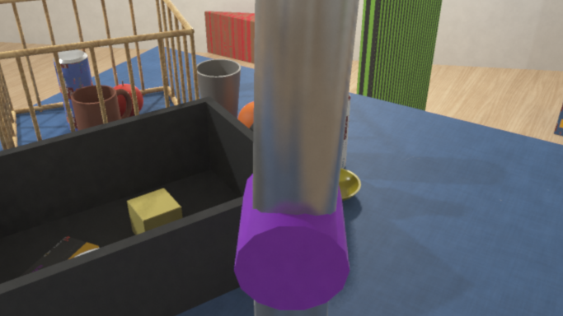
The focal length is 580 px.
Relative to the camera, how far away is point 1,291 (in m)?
0.526

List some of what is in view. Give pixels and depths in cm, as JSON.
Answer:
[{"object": "block", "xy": [152, 211], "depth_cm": 73.5}, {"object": "cup", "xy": [220, 85], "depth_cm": 95.9}]

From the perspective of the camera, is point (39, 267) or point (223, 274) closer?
point (223, 274)

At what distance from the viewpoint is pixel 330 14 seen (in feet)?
1.155

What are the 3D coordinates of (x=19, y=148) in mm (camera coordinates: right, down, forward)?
(-327, -12, 737)

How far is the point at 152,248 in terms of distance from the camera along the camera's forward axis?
59.5cm

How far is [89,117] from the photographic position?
0.926 m

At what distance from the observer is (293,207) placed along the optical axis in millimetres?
426

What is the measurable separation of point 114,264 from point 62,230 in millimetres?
242

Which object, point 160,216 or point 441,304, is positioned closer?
point 441,304

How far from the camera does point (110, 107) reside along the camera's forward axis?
0.933 m

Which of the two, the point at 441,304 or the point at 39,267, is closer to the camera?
the point at 441,304

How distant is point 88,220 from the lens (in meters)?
0.801

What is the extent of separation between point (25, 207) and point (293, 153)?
1.669ft

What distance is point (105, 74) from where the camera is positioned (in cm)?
122.3

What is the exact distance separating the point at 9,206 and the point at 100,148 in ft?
0.442

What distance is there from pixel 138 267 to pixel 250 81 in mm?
663

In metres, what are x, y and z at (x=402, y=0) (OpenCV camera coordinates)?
(0.387, -0.503, 1.864)
